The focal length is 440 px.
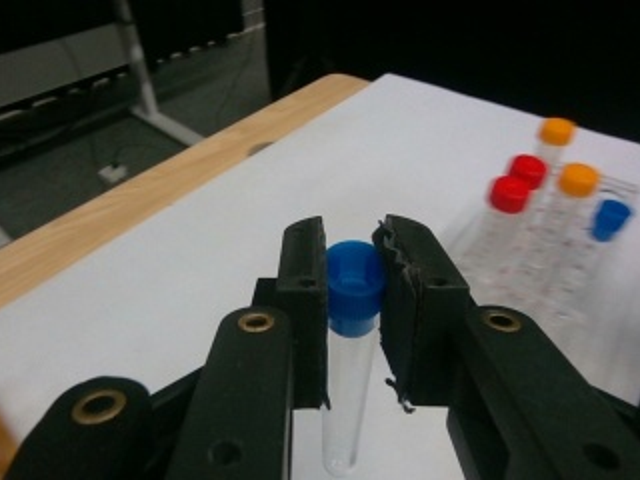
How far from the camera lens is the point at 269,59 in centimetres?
151.4

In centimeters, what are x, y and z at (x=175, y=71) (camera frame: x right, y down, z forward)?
(-74.3, -86.6, 220.6)

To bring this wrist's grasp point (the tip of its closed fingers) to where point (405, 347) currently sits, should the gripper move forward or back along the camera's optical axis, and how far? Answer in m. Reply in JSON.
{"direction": "back", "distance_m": 0.033}

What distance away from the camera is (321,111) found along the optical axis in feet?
1.978

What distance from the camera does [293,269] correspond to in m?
0.082

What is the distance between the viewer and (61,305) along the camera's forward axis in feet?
1.078

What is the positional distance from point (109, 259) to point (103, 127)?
1645 mm

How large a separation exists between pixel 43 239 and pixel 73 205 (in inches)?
43.95

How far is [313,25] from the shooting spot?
1.447 meters

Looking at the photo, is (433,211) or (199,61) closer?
(433,211)

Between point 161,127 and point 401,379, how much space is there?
1.813 m

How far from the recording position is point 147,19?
205.6 cm

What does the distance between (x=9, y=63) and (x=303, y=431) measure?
5.365ft

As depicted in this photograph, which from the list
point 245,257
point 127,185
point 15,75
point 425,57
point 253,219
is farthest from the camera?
point 15,75

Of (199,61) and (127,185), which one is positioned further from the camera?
(199,61)

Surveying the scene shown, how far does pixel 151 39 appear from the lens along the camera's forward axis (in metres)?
2.117

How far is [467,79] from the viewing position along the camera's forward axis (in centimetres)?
101.6

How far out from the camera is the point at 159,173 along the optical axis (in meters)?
0.493

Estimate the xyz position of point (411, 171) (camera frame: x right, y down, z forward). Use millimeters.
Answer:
(96, -73, 462)

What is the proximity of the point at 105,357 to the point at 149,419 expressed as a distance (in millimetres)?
276

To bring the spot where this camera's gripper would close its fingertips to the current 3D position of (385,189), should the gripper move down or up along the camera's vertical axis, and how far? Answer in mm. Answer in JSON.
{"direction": "up", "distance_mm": 59}

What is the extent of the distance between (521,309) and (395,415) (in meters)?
0.099

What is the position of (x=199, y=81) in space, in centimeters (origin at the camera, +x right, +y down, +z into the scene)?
(-59.0, -77.5, 210.3)

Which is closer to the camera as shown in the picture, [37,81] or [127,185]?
[127,185]

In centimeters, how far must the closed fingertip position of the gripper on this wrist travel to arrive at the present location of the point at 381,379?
19.6

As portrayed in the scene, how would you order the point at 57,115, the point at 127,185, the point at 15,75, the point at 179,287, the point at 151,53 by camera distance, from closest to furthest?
the point at 179,287 < the point at 127,185 < the point at 15,75 < the point at 57,115 < the point at 151,53

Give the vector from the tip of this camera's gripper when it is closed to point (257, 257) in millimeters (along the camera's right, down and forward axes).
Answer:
(-61, 7, 255)
